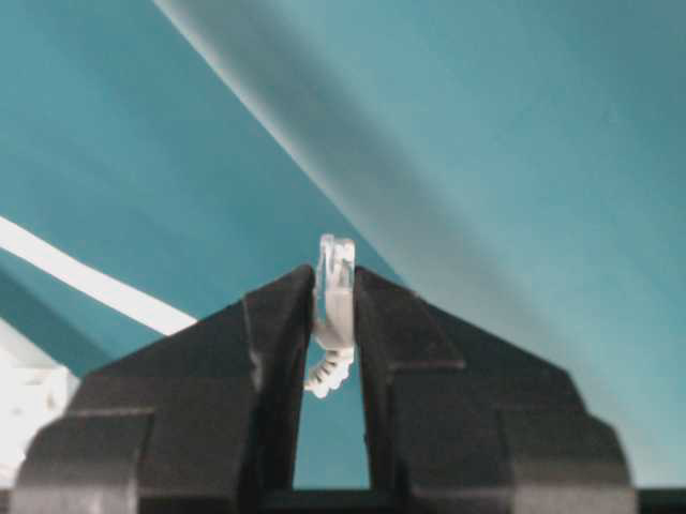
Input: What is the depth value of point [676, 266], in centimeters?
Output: 31.5 centimeters
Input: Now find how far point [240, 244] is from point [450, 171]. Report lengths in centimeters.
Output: 9.2 centimeters
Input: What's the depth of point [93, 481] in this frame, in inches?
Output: 2.6 inches
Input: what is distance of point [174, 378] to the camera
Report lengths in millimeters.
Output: 83 millimeters
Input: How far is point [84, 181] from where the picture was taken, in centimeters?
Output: 26.8 centimeters
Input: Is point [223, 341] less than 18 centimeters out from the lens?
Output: yes
